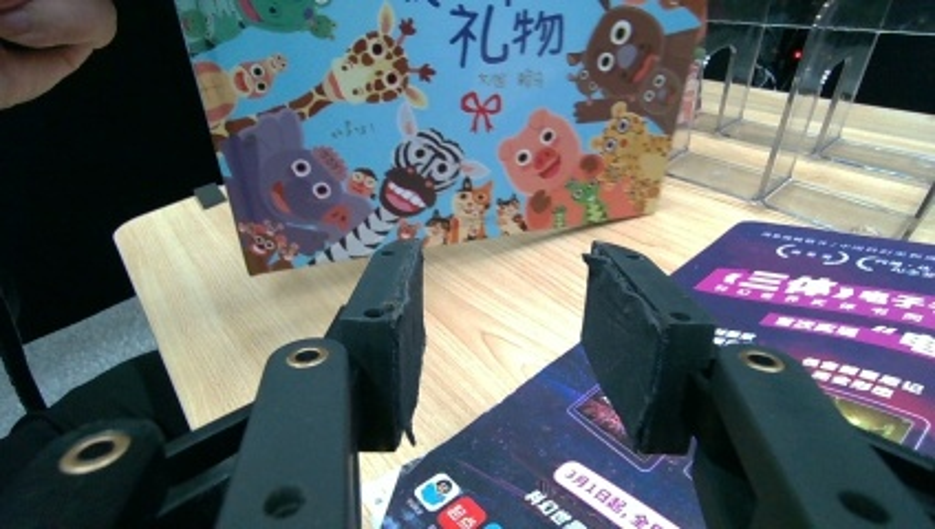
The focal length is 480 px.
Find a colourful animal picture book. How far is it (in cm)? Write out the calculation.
Position in the image: (446, 122)
Endpoints: (212, 136), (669, 136)
Size in the image = 669 − 212 = 457 px
True size ≈ 26.8 cm
Depth = focal length × true size ÷ size in the image = 480 × 26.8 ÷ 457 = 28.1 cm
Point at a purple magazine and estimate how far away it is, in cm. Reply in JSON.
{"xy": [823, 294], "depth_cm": 20.5}
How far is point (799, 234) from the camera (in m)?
0.255
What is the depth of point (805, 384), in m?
0.066
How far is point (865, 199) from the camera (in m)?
0.322
